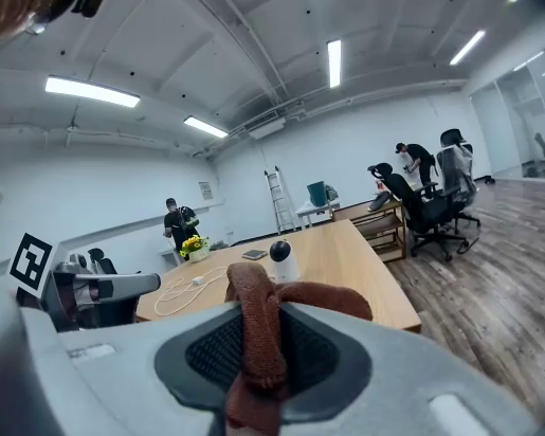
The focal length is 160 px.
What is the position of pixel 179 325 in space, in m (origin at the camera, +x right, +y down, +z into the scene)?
(-0.045, 0.052, 0.061)

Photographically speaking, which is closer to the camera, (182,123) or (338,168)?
(182,123)

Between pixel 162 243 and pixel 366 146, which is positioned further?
pixel 366 146

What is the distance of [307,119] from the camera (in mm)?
3922

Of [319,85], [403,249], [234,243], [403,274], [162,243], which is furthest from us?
[234,243]

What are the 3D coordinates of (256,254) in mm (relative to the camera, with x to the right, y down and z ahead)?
(-75, 173, 741)

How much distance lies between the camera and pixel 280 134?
4227 millimetres

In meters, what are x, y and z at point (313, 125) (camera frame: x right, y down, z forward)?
(1.117, -2.481, 3.892)

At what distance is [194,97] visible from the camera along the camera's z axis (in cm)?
253.9

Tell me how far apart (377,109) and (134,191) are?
586.2cm

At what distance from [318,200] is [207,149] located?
11.833 ft

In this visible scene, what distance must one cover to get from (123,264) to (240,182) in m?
3.699

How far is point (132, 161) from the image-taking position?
2492mm

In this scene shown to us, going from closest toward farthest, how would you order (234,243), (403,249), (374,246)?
1. (403,249)
2. (374,246)
3. (234,243)

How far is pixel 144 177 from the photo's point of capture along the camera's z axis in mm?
2699

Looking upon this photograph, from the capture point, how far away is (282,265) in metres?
0.408

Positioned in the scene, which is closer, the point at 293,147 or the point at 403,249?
the point at 403,249

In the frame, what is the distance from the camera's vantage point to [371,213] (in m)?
1.353

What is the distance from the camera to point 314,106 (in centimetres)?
350.0

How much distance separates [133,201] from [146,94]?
1895 millimetres

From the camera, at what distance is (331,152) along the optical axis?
385.4 centimetres

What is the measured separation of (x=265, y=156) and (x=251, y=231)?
2.304 m

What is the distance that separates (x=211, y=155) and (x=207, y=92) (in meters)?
2.369
